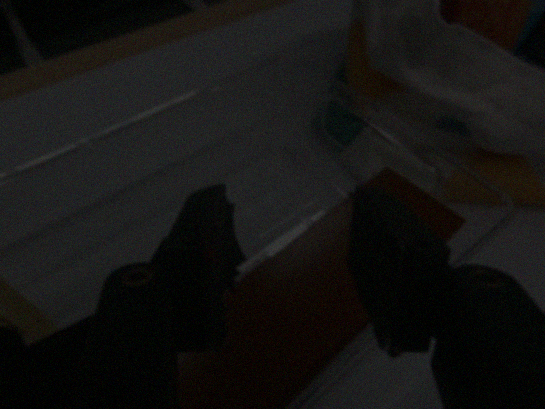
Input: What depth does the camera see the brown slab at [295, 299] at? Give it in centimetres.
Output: About 15.2 centimeters
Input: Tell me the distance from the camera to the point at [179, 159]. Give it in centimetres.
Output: About 28.2 centimeters
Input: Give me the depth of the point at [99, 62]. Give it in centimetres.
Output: About 38.8 centimeters
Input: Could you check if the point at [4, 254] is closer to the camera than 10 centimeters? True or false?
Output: False
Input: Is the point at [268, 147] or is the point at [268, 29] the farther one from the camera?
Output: The point at [268, 29]
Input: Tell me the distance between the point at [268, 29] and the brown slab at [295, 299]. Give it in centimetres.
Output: About 34.3 centimeters
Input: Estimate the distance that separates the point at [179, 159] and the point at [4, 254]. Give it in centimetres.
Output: About 13.1 centimeters
